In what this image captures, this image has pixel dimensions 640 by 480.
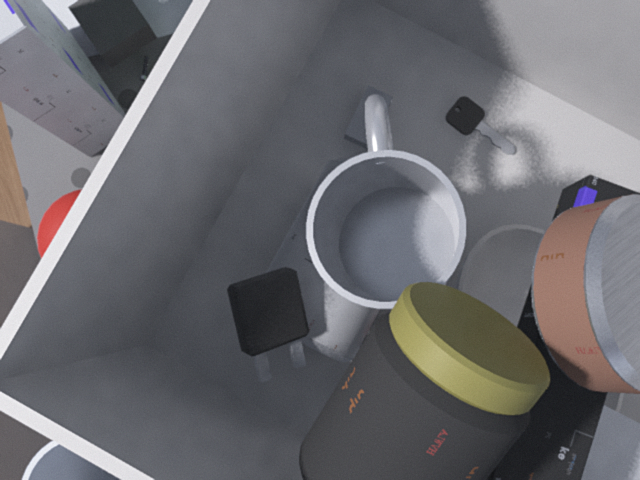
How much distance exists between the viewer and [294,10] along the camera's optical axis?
0.370 meters

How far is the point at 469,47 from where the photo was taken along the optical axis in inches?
18.31

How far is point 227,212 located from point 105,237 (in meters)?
0.190

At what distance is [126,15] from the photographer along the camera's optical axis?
452 millimetres

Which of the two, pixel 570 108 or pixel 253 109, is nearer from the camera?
pixel 253 109

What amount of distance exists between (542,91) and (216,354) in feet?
0.960

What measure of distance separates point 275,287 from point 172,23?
9.25 inches

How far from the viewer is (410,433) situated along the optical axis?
24.1 centimetres

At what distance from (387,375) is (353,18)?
30.9 cm

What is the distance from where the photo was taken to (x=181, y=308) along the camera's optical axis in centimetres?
45.4

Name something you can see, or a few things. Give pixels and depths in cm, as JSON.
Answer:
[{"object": "plug", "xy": [269, 317], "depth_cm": 35.4}, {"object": "block", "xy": [113, 27], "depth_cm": 45.1}]

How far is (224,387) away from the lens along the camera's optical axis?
449mm

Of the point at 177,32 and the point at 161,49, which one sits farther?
the point at 161,49

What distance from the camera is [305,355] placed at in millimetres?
451

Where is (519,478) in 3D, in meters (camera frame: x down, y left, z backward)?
(0.113, -0.095, -0.314)

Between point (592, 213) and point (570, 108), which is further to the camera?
point (570, 108)

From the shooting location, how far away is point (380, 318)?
0.896ft

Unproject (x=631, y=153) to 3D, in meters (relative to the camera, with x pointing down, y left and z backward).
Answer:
(-0.061, -0.218, -0.464)
